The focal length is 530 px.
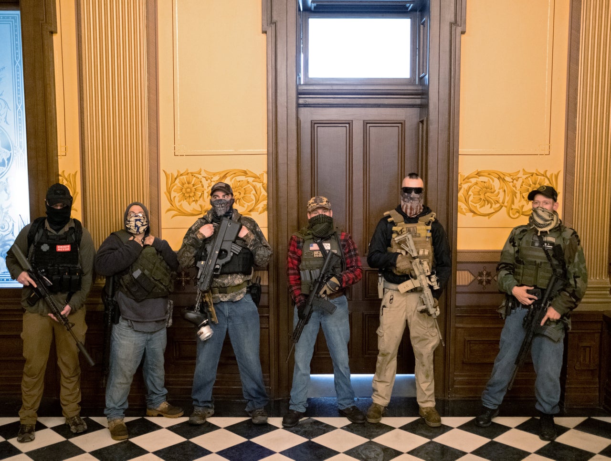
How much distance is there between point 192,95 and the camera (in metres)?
3.97

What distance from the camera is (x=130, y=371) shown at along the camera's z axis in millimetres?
3498

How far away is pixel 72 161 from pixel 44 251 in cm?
86

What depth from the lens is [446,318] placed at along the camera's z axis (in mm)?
4023

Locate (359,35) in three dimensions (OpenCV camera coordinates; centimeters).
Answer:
(44, -158, 428)

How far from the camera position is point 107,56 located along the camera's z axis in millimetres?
3889

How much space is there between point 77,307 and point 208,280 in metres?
0.91

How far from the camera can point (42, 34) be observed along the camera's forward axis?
387 cm

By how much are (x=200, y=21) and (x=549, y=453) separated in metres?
3.74

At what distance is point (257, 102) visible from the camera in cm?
398

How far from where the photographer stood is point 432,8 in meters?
3.90

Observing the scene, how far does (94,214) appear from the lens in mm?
3969

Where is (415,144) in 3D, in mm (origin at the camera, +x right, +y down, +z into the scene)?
(888, -694, 4281)

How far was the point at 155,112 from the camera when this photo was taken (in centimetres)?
396

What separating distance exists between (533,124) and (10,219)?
411 cm

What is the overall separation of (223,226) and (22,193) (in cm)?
181

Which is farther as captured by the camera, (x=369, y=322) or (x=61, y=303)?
(x=369, y=322)

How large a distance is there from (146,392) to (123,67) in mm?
2405

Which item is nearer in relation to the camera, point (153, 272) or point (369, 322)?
point (153, 272)

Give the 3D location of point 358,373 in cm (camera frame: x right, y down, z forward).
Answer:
(44, 120, 441)
